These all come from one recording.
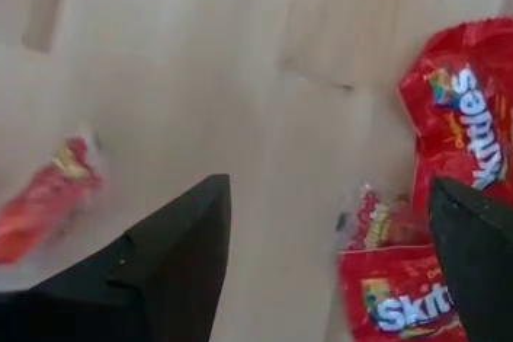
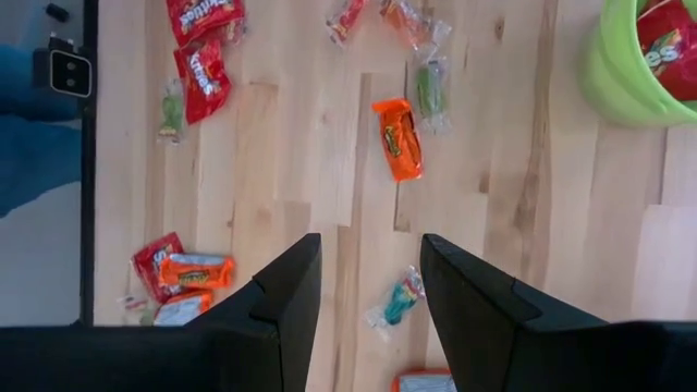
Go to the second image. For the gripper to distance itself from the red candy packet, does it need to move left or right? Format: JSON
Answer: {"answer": "right"}
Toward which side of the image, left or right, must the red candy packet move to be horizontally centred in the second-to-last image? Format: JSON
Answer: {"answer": "left"}
